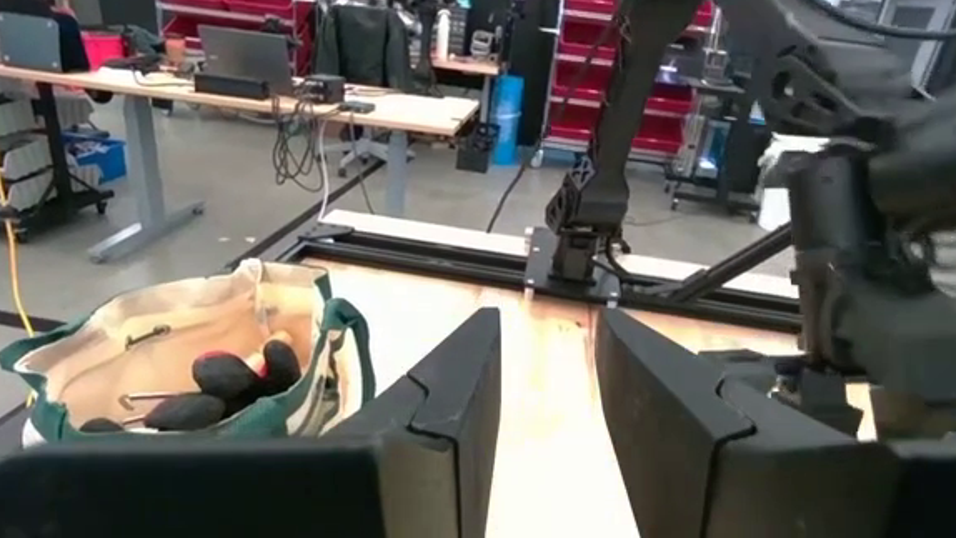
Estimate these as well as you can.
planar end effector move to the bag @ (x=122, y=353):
Left by 250 millimeters, down by 125 millimeters
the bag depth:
336 millimeters
